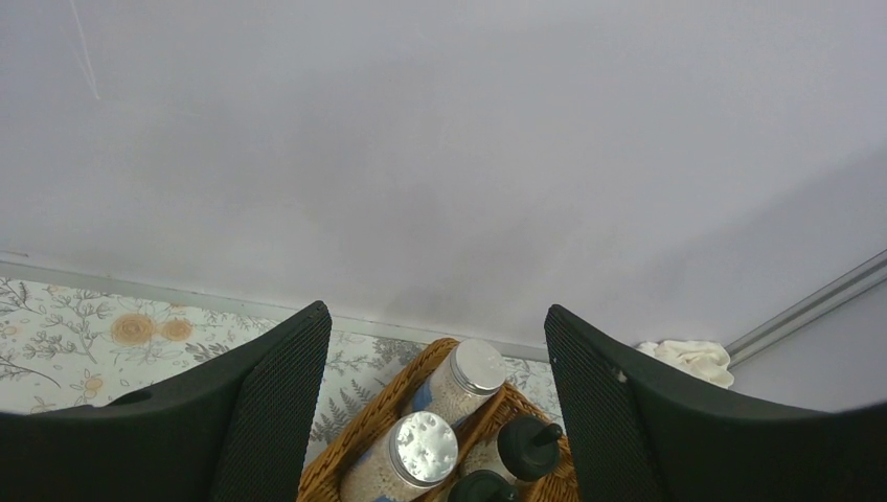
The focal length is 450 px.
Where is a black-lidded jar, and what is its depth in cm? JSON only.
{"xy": [519, 454], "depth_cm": 44.5}
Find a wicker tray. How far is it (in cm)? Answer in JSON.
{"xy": [359, 431], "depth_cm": 44.7}
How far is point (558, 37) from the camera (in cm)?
36.0
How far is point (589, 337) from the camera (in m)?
0.111
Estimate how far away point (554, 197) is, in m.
0.493
